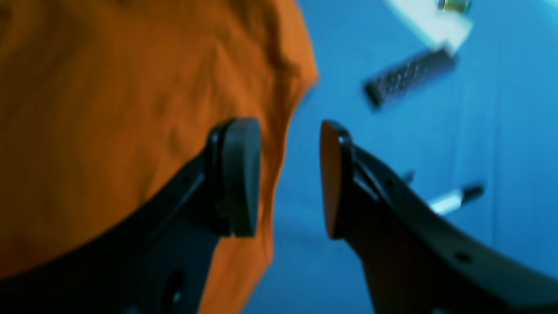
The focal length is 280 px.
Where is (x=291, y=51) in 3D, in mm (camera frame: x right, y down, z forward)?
(15, -124, 320)

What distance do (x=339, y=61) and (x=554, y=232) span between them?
0.39 m

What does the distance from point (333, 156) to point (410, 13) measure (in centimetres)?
41.9

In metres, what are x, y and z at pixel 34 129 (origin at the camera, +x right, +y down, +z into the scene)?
(-0.226, -0.025, 0.259)

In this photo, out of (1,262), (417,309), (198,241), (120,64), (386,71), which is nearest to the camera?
(417,309)

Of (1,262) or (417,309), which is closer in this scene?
(417,309)

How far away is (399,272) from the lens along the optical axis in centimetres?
6.6

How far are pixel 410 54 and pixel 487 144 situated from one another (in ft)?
0.55

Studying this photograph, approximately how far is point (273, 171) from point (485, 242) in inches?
11.24

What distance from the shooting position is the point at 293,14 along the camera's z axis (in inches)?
12.81

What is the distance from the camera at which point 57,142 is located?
10.25 inches

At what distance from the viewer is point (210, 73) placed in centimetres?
31.1

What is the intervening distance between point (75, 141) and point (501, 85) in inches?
22.37

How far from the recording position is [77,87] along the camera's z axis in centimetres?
27.5

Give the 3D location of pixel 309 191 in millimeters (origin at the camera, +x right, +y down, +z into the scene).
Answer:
(34, 39, 307)

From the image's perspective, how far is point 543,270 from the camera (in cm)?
35.2

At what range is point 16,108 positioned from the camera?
259 millimetres

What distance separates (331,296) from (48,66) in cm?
36.5

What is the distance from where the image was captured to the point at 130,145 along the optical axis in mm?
274

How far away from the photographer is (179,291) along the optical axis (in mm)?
74

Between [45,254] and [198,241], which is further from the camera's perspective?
[45,254]

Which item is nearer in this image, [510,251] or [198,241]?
[198,241]

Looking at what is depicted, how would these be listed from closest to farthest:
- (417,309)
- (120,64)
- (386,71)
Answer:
(417,309) → (120,64) → (386,71)
